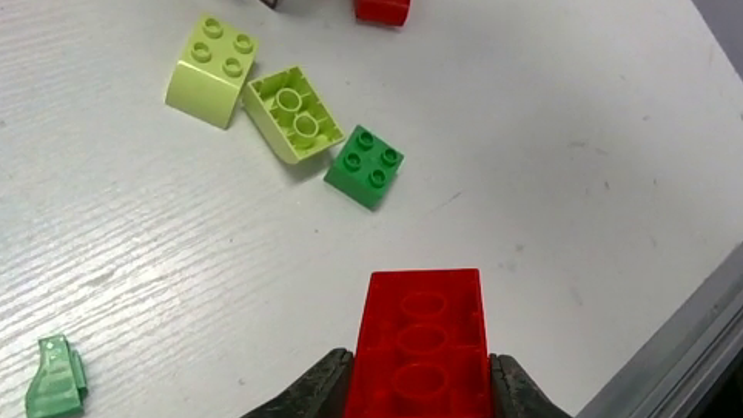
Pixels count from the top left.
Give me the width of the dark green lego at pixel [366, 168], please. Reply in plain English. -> Approximately 31 mm.
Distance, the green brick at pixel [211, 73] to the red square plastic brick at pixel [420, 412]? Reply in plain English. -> 248 mm or so.
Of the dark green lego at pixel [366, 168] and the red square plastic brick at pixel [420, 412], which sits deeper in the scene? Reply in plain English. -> the dark green lego
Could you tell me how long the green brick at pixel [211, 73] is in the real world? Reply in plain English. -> It comes to about 50 mm.
